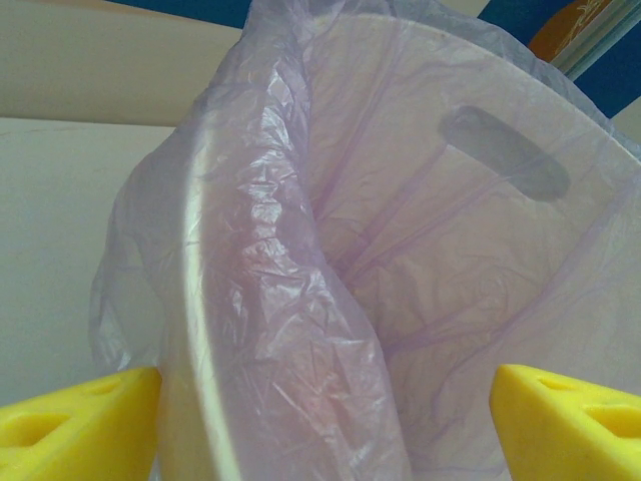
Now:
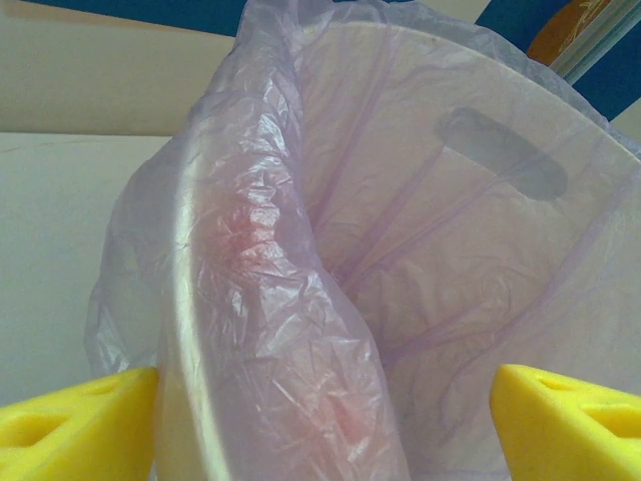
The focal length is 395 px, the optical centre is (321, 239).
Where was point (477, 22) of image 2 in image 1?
[480, 16]
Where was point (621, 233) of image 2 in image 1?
[623, 234]
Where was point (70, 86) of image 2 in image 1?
[64, 72]
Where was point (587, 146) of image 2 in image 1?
[592, 146]
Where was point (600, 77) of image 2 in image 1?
[598, 77]
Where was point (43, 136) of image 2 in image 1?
[35, 123]
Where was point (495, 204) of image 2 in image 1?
[497, 202]
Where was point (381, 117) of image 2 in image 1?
[386, 111]
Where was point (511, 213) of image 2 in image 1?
[513, 212]
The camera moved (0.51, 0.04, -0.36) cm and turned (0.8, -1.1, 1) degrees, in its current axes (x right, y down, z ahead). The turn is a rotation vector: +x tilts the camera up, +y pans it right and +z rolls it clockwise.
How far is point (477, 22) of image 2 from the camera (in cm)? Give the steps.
In image 1: (480, 16)
Lens distortion: small
Corrected for the turn = (480, 16) rotated by (-0.8, 1.1, -1) degrees = (484, 19)
Disparity in x = 484 - 477 = 7 px, too small to triangulate
Depth ≈ 54.4 cm
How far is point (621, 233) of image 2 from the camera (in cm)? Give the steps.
In image 1: (623, 234)
Lens distortion: small
Corrected for the turn = (623, 234) rotated by (-0.8, 1.1, -1) degrees = (635, 234)
Disparity in x = 635 - 621 = 14 px
Pixels from centre = 635 - 321 = 314 px
Depth = (focal length · move right - pixels from centre · move ahead) / disparity = (395 · 0.51 - 314 · (-0.36)) / 14 = (201.45 - (-113.04)) / 14 = 314.49 / 14 = 22.5 cm
